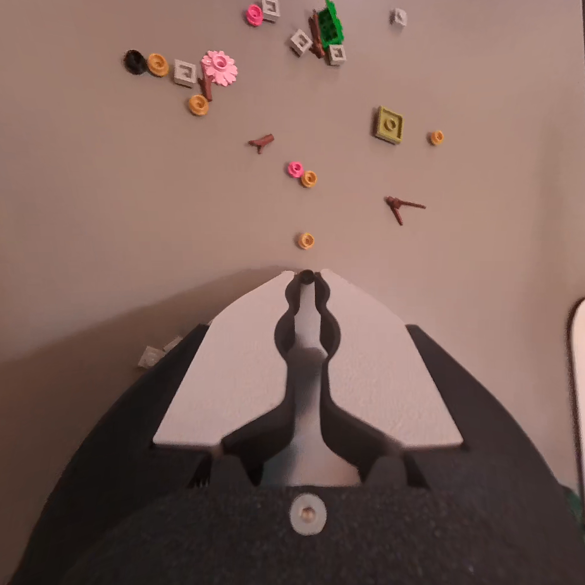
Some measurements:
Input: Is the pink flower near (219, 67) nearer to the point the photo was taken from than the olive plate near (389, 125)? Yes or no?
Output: yes
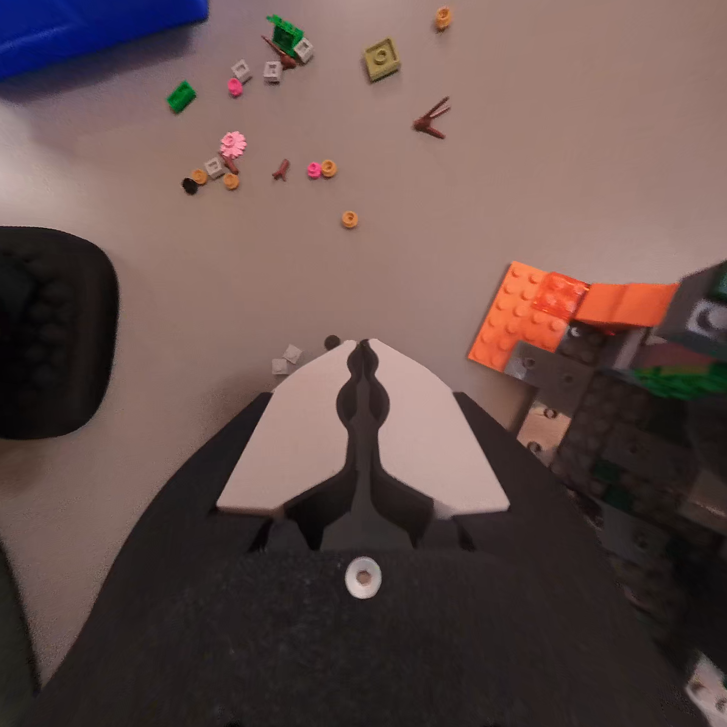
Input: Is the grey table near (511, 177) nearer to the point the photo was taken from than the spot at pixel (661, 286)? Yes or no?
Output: no
